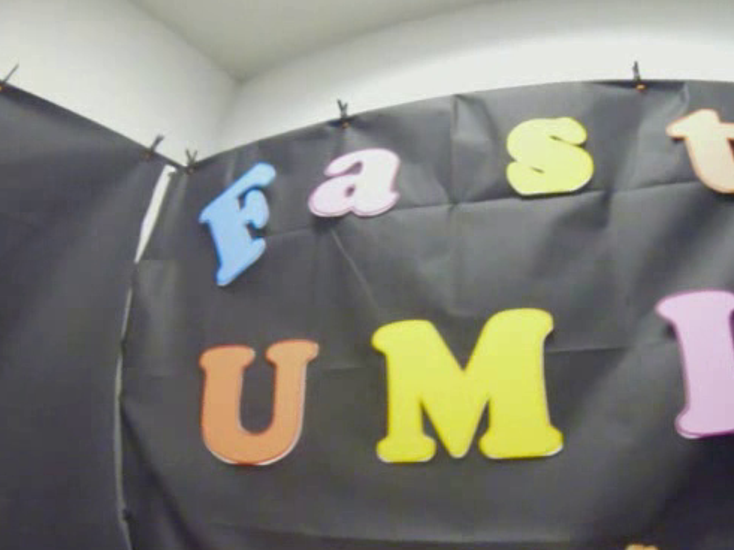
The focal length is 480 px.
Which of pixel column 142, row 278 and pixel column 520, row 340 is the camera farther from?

pixel column 142, row 278

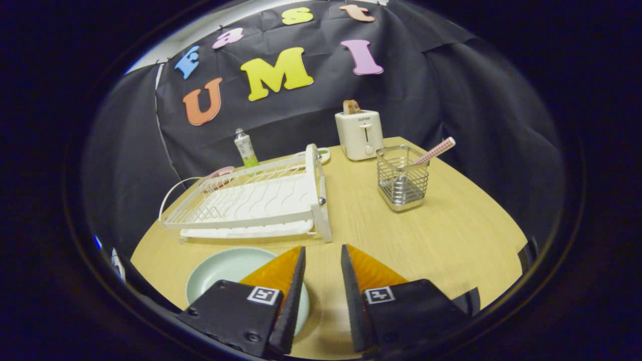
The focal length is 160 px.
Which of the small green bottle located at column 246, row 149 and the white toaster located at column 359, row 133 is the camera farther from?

the small green bottle

